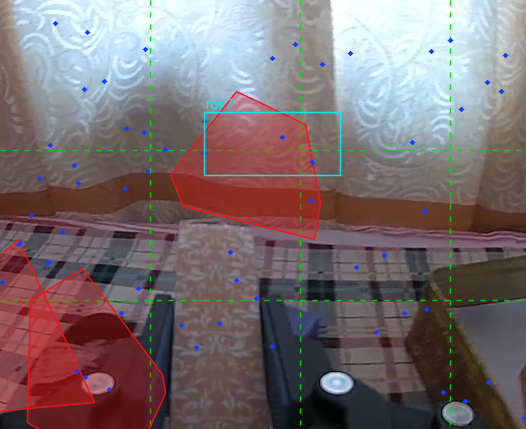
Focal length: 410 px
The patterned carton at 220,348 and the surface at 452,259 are 28.9 centimeters apart.
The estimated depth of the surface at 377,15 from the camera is 27.7 centimeters.
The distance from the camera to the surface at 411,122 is 31.6 centimeters.
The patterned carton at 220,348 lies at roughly 10.4 centimeters from the camera.
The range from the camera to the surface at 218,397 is 9.4 centimeters.
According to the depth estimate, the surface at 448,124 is 31.3 centimeters from the camera.
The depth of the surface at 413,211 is 36.4 centimeters.
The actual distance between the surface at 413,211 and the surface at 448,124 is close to 9.0 centimeters.
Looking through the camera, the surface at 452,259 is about 33.0 centimeters away.
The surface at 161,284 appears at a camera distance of 29.3 centimeters.
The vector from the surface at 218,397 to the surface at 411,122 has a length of 28.7 centimeters.
